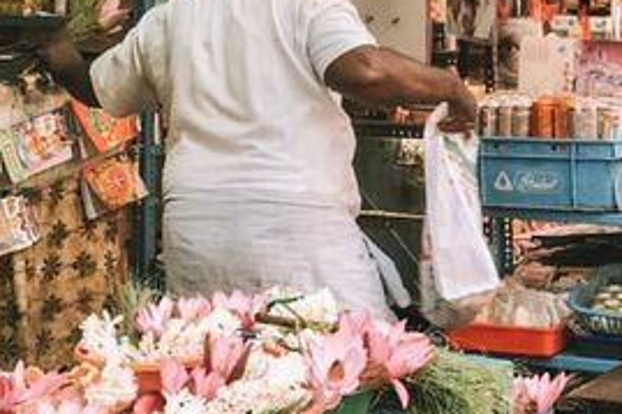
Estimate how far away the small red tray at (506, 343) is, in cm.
568.4
